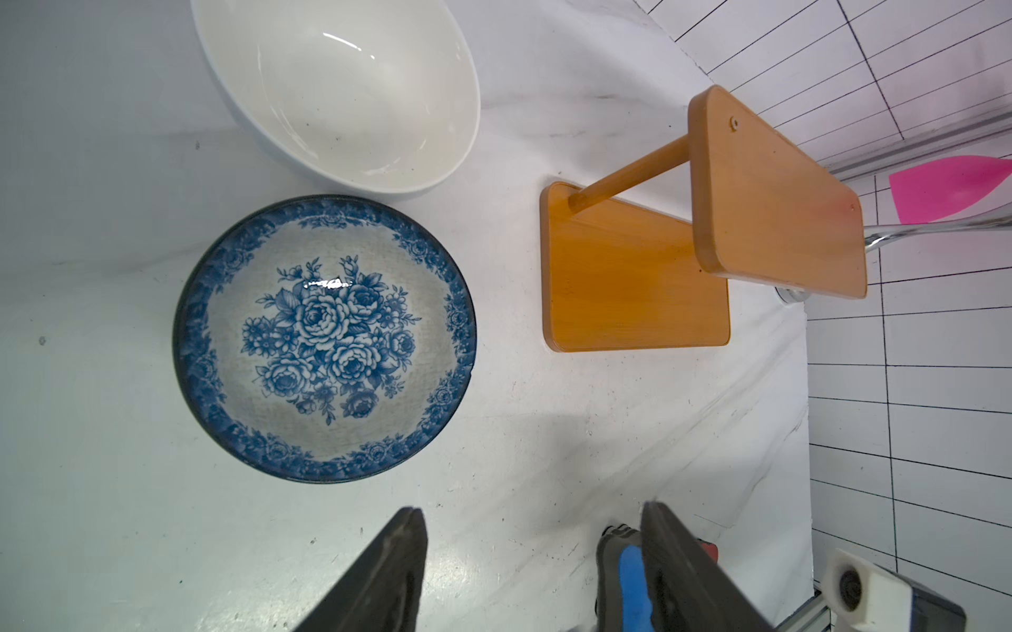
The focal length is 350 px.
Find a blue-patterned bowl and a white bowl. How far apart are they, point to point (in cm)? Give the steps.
Blue-patterned bowl: pixel (324, 336), depth ≈ 19.3 cm
White bowl: pixel (346, 77), depth ≈ 21.4 cm
Offset across the image ≈ 14.6 cm
Depth offset = 21.4 − 19.3 = 2.1 cm
Distance = √(offset across the image² + depth offset²) = √(14.6² + 2.1²) = 14.8 cm
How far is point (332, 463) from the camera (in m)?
0.160
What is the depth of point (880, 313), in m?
0.615
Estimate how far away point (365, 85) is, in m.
0.219
